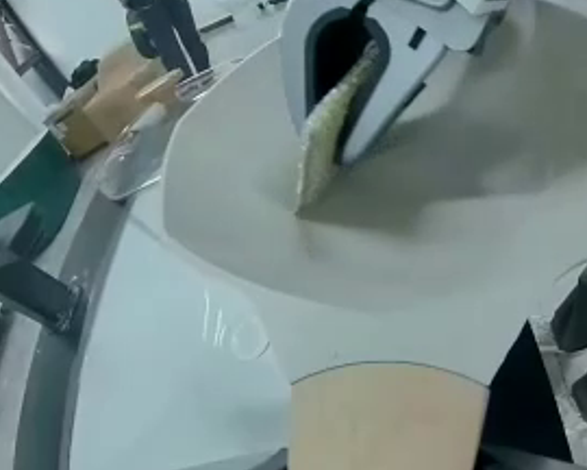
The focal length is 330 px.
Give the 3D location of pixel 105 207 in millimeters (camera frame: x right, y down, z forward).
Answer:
(-266, -43, 461)

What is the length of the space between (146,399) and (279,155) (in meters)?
0.24

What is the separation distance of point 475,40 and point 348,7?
0.08 m

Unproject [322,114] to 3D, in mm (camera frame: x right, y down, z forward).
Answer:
(16, -73, 196)

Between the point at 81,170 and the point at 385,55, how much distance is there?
3618 mm

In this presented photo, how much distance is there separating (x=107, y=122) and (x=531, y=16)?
10.693ft

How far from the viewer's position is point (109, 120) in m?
2.78

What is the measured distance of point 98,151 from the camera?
3214mm

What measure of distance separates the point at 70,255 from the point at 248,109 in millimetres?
324

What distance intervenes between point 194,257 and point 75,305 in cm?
27.2

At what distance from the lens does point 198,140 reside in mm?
249

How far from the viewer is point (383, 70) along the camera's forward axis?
0.18 m

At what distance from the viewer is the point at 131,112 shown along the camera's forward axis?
8.904ft

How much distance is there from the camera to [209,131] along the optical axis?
25.8cm

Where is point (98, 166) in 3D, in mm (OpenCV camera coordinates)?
(-1788, -653, 2978)

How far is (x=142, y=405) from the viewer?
271mm

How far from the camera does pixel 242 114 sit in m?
0.27

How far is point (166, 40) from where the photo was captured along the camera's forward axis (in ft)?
8.27
